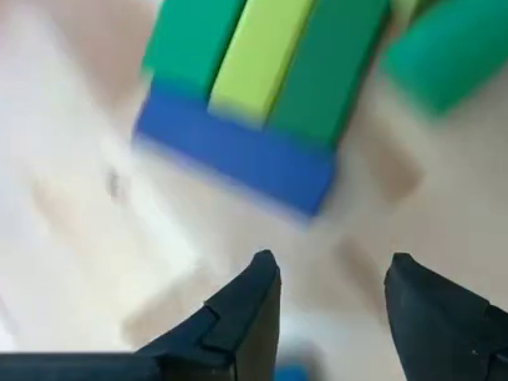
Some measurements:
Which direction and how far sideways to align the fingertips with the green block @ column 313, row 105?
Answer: left by 4 millimeters
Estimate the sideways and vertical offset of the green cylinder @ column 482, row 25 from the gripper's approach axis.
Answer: right by 46 millimeters, up by 65 millimeters
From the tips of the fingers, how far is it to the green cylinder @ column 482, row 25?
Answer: 87 millimeters
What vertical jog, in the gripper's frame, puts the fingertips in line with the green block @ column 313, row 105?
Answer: up by 40 millimeters
